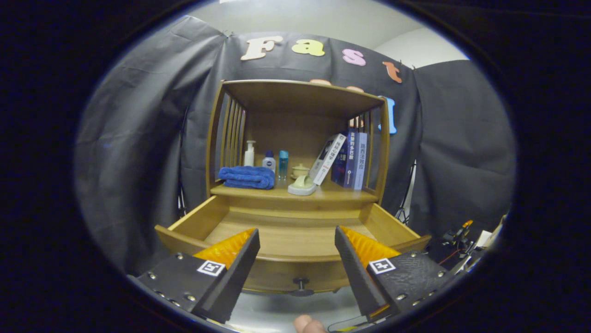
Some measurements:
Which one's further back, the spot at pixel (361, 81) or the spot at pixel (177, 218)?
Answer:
the spot at pixel (361, 81)
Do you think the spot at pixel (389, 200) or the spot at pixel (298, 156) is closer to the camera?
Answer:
the spot at pixel (298, 156)
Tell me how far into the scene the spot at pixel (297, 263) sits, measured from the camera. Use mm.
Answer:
about 186mm
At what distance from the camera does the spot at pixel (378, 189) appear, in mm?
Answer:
about 456mm
